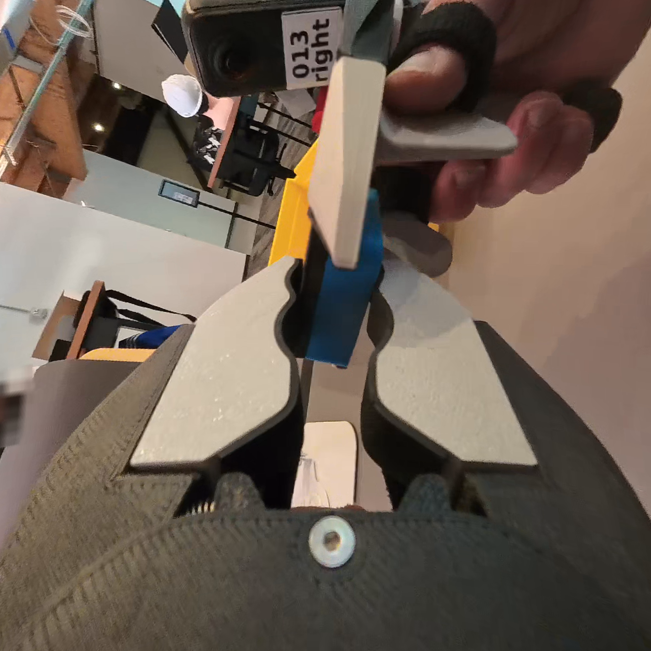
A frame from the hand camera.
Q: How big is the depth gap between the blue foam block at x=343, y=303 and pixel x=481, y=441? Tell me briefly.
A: 0.039 metres more distance.
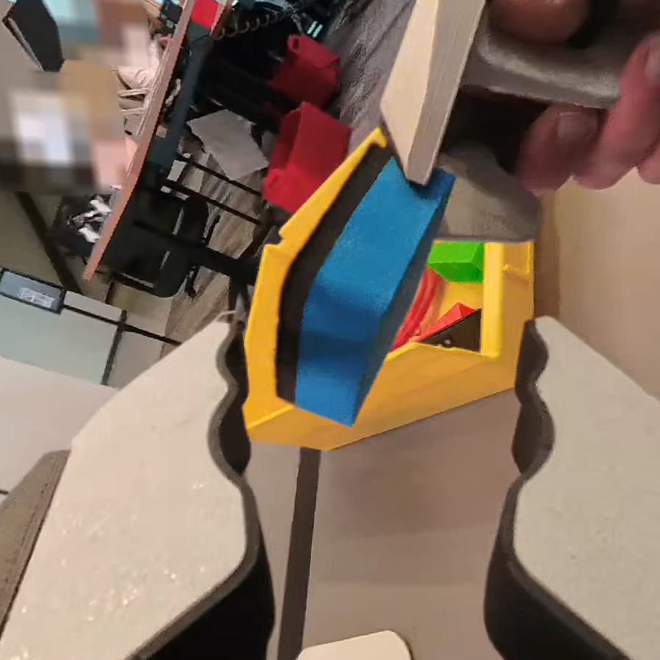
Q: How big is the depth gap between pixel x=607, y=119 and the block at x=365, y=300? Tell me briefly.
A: 0.087 metres more distance.
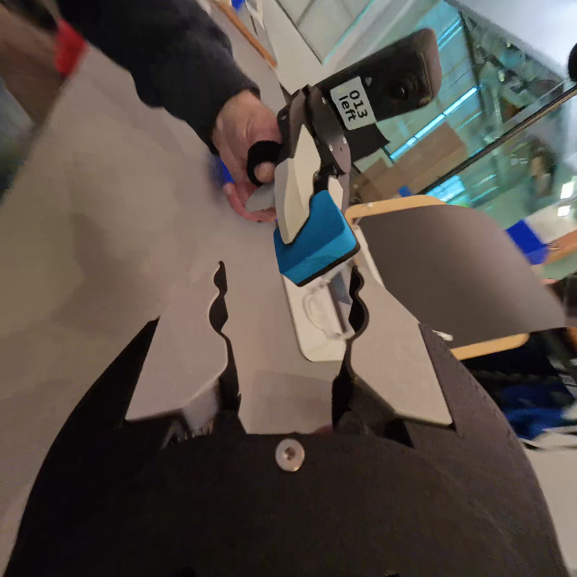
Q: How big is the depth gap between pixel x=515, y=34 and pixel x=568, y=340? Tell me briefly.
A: 1.396 metres more distance.
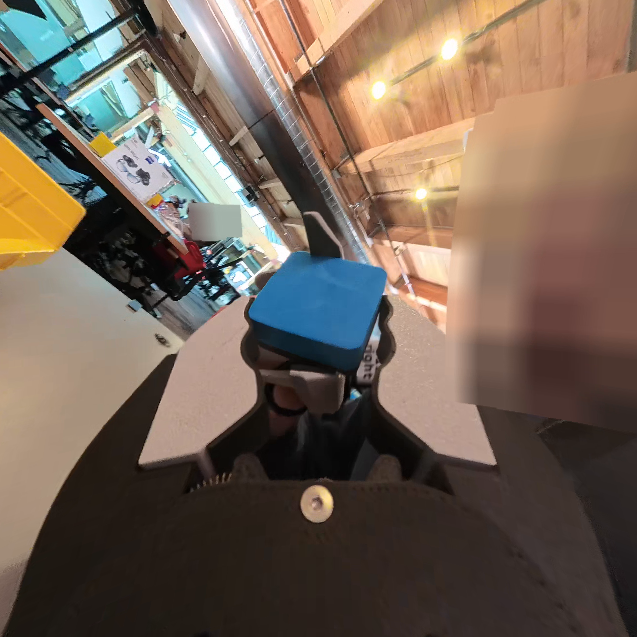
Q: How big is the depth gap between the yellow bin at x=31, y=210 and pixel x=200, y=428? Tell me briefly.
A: 0.214 metres more distance.
